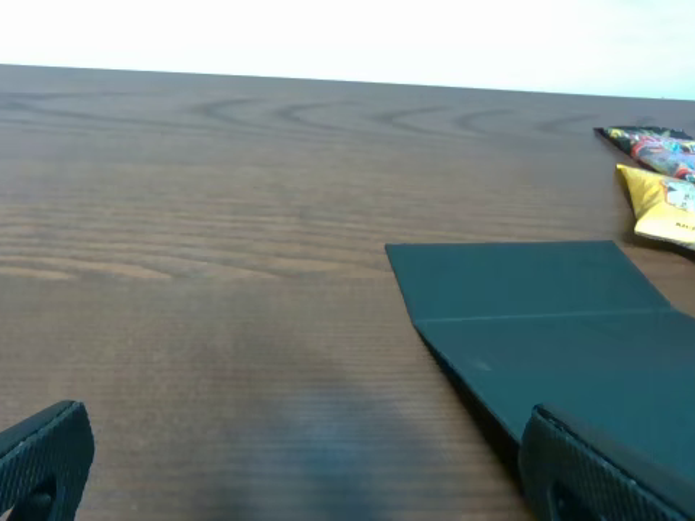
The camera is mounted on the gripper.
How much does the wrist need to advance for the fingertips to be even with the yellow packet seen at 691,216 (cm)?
27.6 centimetres

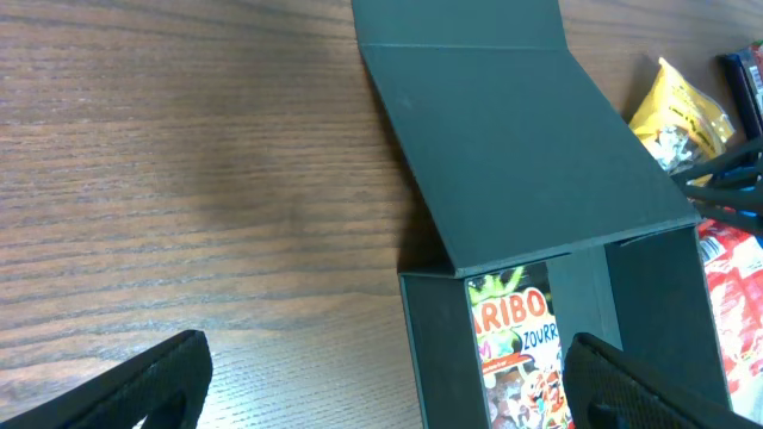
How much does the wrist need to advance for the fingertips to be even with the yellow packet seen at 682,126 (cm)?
28.3 centimetres

